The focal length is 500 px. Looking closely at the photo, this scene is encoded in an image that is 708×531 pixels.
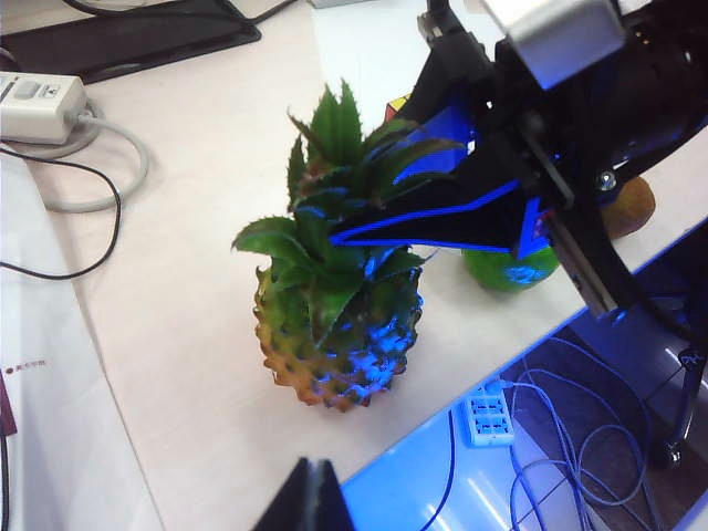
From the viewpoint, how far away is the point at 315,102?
53.3 centimetres

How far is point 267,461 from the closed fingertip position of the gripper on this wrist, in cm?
24.9

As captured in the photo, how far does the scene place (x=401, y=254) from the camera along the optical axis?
25.3 centimetres

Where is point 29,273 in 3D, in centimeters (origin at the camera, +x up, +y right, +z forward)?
(-0.5, -23.0, 34.8)

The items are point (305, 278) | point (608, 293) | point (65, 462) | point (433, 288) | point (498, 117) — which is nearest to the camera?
point (608, 293)

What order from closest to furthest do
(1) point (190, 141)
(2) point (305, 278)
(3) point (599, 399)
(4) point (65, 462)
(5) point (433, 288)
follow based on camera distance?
(2) point (305, 278) < (4) point (65, 462) < (5) point (433, 288) < (1) point (190, 141) < (3) point (599, 399)

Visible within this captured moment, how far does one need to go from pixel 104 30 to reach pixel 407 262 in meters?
0.494

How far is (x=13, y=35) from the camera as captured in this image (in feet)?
1.723

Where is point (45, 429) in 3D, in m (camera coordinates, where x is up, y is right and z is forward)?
(-0.098, -0.191, 0.303)

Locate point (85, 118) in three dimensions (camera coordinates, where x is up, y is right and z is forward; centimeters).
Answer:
(12.7, -23.8, 43.4)

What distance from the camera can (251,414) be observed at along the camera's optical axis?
0.338 meters

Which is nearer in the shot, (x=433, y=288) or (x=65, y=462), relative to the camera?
(x=65, y=462)

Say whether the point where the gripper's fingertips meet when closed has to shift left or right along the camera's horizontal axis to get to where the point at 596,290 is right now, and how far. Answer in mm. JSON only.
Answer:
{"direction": "right", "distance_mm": 94}

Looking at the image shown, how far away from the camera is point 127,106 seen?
0.492 m

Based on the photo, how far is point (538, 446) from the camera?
118.3 centimetres

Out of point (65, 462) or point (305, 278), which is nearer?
point (305, 278)

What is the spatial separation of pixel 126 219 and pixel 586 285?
0.363 metres

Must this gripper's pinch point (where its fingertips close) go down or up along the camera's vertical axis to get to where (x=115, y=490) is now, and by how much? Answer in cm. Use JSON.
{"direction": "down", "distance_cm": 9.5}

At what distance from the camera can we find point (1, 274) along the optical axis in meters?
0.343

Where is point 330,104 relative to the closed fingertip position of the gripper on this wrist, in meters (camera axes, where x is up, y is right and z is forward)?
(0.096, -0.003, 0.086)

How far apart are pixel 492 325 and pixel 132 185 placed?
0.323 m

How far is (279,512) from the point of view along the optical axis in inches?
3.13

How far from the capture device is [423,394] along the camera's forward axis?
361 millimetres

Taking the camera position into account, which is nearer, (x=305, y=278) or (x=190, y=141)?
(x=305, y=278)

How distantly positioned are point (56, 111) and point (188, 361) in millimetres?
241

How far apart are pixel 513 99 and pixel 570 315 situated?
26.6cm

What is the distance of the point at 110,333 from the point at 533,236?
297 mm
